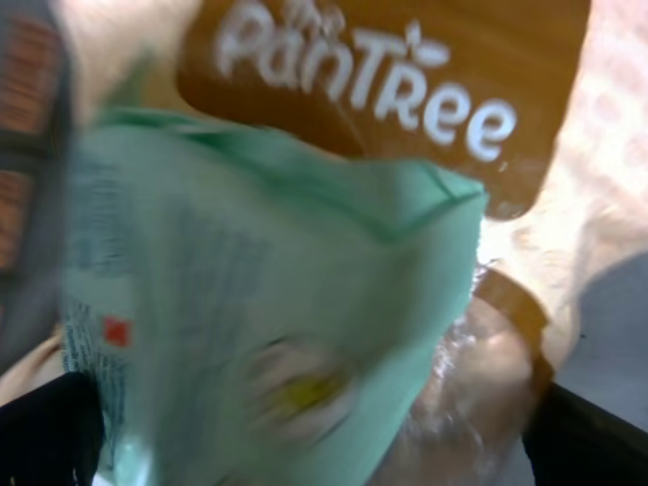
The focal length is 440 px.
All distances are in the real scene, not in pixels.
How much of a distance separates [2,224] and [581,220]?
0.13 m

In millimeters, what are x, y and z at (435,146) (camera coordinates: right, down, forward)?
(18, -16, 71)

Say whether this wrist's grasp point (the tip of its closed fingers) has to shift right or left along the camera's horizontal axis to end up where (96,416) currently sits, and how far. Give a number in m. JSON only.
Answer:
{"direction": "left", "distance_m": 0.041}

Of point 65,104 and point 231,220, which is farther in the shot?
point 65,104

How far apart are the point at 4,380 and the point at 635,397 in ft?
0.56

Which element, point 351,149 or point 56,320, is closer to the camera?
point 351,149

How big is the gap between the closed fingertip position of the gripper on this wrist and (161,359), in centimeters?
3.5

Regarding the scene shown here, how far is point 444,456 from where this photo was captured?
79mm

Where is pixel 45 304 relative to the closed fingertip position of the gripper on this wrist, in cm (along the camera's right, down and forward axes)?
(-7.6, -1.6, 2.8)

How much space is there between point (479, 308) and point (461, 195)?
0.02 meters

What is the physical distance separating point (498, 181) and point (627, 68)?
0.107 feet

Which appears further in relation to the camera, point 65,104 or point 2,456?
point 65,104

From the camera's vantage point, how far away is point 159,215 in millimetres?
69

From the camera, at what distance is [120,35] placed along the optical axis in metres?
0.09

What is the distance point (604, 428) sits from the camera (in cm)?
7.3

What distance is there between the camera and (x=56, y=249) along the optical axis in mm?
120

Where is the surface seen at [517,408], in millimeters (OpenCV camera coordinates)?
(35, 30, 79)

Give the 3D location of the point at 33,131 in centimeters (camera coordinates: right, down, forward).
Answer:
(-7.3, -2.8, 10.7)

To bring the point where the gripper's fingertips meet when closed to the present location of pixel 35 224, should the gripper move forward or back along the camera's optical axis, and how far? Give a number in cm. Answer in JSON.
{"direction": "forward", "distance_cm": 2.1}

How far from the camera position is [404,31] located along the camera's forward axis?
74 mm

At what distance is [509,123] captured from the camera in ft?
0.24

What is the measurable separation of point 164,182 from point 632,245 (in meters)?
0.09

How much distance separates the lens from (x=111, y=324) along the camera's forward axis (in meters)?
0.08

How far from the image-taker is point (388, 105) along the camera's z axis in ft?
0.24

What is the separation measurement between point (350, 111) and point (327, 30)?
0.01 m
